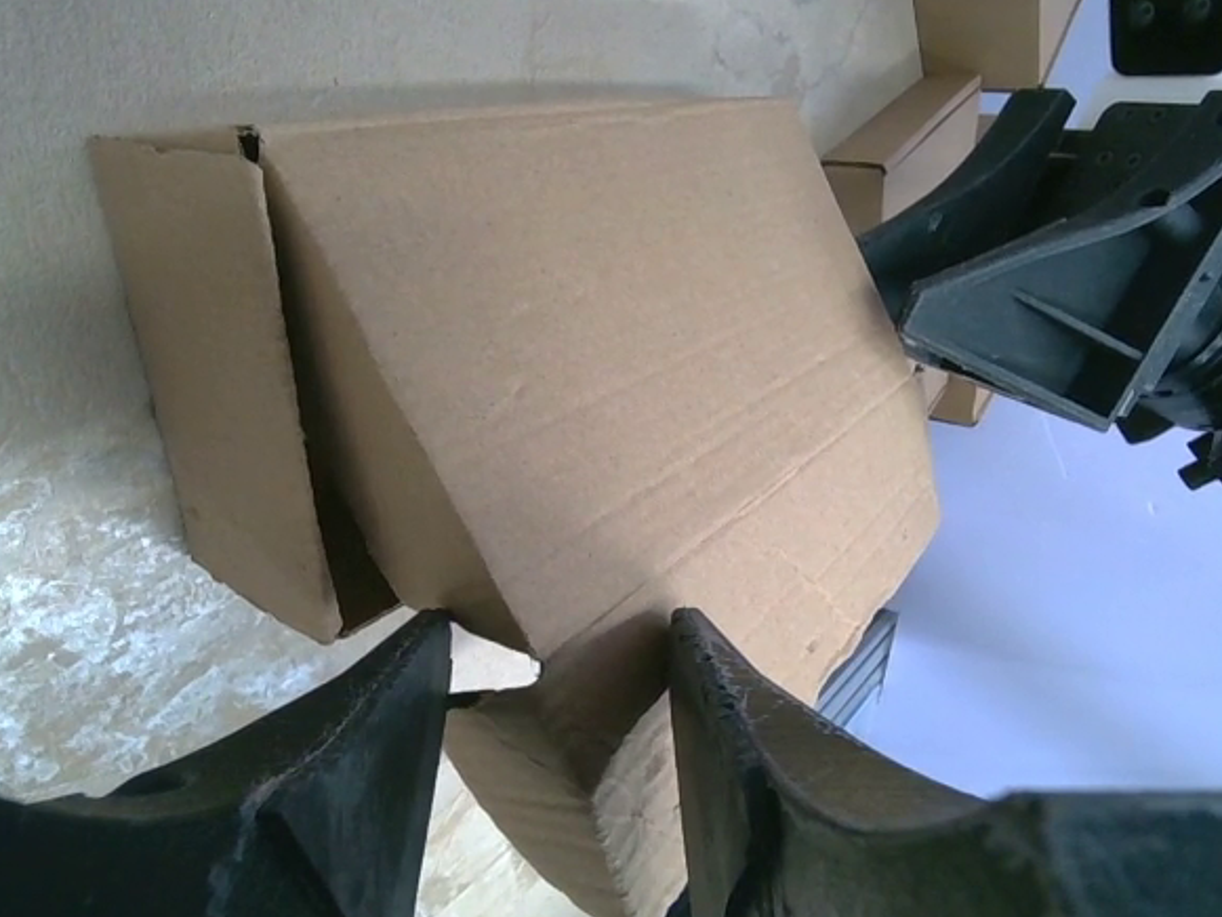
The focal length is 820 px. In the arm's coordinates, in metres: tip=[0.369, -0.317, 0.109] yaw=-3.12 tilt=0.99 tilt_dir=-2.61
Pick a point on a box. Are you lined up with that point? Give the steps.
Box: pixel (550, 375)
Going straight down, the gripper lands at: (560, 626)
Gap right in the image ≈ 0.011 m
Gap up in the image ≈ 0.042 m
Image right, in the arm's axes = (cos(yaw), sin(yaw)) = (cos(-3.12), sin(-3.12)) = (-1.000, -0.022)
Image up, in the arm's axes = (-sin(yaw), cos(yaw)) = (0.022, -1.000)
Move = gap right × image right + gap up × image up = 0.011 × (-1.000, -0.022) + 0.042 × (0.022, -1.000) = (-0.010, -0.042) m
New position = tip + move = (0.369, -0.317) + (-0.010, -0.042) = (0.359, -0.359) m
Length of the move = √((-0.010)² + (-0.042)²) = 0.043 m
Lined up (within 0.02 m)? 0.043 ≥ 0.02, so no
